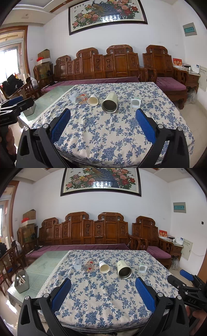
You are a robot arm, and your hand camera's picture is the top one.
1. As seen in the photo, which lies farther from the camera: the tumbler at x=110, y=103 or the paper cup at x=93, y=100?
the paper cup
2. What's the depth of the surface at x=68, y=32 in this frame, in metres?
1.55 metres
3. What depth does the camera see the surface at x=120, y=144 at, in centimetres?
26 centimetres
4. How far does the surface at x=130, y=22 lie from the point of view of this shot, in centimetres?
118 centimetres
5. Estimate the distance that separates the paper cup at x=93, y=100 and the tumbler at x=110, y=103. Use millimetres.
136 millimetres
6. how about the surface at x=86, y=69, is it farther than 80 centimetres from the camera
yep
